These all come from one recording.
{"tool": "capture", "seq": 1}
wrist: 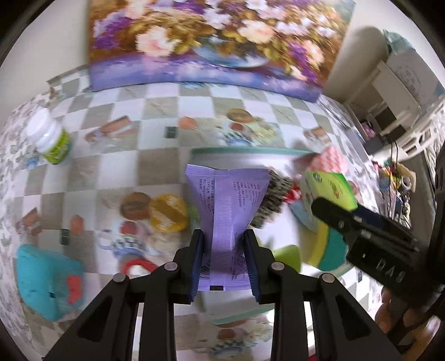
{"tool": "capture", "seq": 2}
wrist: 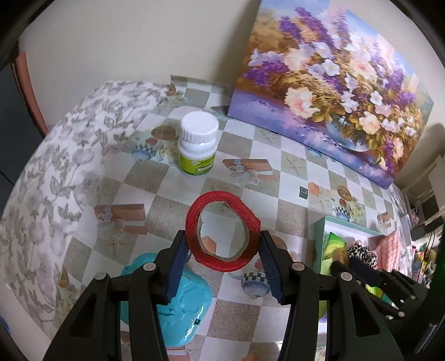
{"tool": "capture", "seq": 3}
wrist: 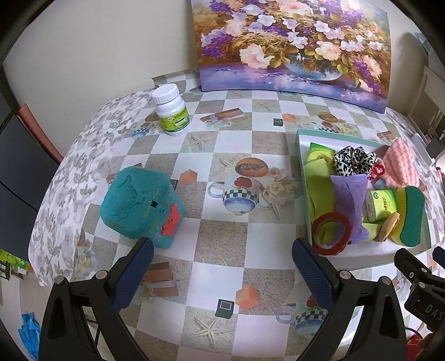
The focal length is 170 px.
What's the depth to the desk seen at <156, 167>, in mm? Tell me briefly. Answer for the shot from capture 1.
236 mm, roughly.
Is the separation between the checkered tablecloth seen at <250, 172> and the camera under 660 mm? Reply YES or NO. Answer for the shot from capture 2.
YES
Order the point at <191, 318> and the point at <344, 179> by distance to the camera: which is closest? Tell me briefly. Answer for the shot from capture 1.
That's the point at <344, 179>.
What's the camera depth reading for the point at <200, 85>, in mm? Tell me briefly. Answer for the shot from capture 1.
Roughly 314 mm.
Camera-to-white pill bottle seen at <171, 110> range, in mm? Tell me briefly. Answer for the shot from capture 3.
Approximately 276 mm.
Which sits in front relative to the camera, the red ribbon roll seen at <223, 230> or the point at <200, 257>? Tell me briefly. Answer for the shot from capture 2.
The point at <200, 257> is closer.
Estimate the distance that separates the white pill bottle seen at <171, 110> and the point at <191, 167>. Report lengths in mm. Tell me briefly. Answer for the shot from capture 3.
Around 116 mm, point to point.
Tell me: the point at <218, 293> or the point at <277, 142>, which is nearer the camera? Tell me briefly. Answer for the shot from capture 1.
Going with the point at <218, 293>.
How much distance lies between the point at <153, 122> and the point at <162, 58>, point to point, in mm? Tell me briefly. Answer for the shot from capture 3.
Just about 280 mm.
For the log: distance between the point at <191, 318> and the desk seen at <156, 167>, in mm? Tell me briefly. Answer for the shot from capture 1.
Around 220 mm.
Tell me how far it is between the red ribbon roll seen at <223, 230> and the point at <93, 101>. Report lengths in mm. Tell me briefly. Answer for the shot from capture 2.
They're about 520 mm apart.
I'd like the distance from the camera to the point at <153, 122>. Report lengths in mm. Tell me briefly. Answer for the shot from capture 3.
Looks like 377 mm.
